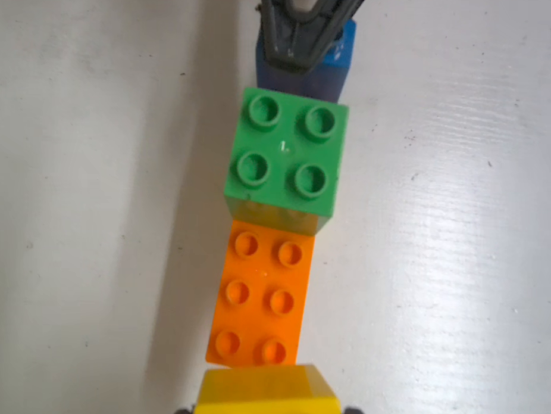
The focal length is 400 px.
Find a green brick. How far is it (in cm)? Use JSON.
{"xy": [280, 189], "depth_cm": 11.2}
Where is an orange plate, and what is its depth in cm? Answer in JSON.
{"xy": [260, 301], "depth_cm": 13.4}
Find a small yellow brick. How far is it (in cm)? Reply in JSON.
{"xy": [268, 413], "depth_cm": 8.7}
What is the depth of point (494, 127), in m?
0.220
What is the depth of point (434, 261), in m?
0.204
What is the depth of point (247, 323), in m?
0.134
